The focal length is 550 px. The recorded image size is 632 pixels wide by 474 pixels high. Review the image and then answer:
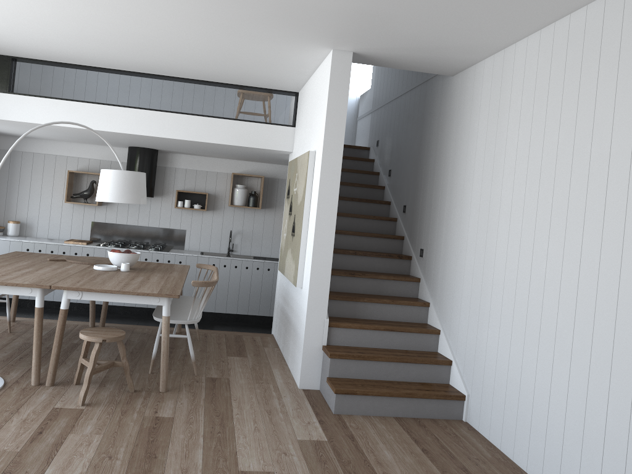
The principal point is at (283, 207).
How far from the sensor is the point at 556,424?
3130mm

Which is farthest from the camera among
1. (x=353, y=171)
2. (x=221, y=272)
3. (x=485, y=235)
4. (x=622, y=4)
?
(x=221, y=272)

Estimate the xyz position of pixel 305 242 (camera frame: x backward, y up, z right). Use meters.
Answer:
(-4.85, -0.31, 0.18)

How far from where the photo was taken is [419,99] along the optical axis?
5.81 metres

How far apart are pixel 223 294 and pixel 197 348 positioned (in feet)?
6.73

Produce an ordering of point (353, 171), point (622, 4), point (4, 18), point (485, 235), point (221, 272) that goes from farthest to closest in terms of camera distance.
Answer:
point (221, 272) → point (353, 171) → point (4, 18) → point (485, 235) → point (622, 4)

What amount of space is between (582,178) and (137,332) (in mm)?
4583

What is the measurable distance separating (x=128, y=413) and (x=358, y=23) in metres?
3.14

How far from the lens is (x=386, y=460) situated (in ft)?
10.9

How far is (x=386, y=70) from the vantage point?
7107 millimetres

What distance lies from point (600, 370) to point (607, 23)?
74.4 inches

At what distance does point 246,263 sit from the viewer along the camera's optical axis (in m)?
7.57

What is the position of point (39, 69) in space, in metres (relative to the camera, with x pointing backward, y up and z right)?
(-6.01, 1.52, -2.70)

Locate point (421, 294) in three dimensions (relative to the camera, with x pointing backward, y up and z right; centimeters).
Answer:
(-520, -83, 131)

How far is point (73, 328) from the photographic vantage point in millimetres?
5804

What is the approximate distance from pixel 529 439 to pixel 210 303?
4.86 meters

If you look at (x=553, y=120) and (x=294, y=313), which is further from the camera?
(x=294, y=313)

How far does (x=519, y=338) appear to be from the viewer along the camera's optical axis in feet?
11.7

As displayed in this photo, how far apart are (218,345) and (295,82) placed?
2897 millimetres

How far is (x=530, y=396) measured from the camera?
339cm

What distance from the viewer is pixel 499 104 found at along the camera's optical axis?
413 cm

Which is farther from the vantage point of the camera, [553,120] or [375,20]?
[375,20]
